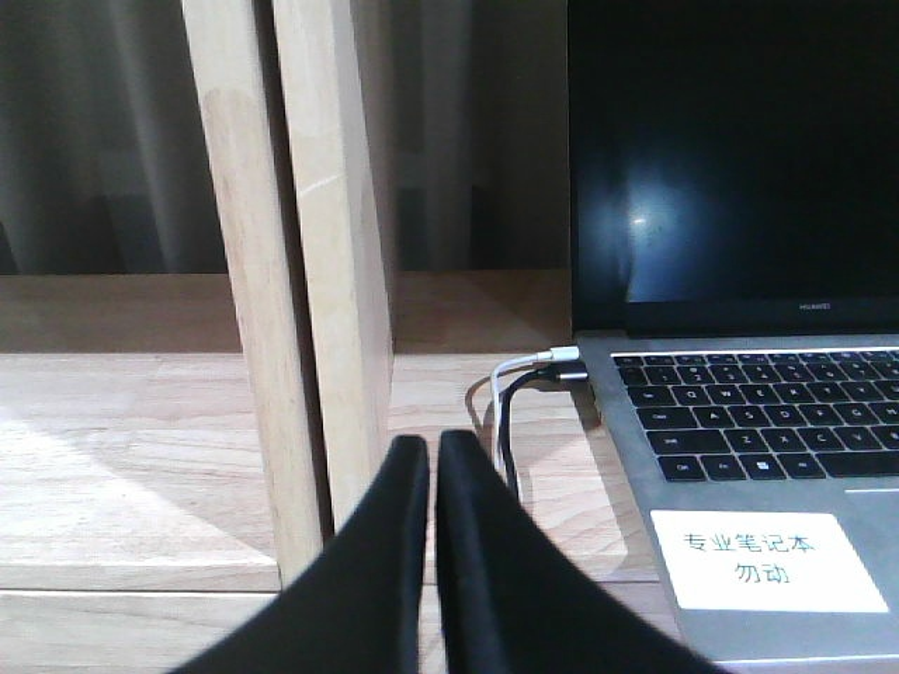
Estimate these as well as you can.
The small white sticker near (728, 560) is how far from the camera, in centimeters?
28.6
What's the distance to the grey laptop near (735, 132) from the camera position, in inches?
17.0
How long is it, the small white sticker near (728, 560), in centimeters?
7.9
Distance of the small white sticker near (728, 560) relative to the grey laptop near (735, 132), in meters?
0.265
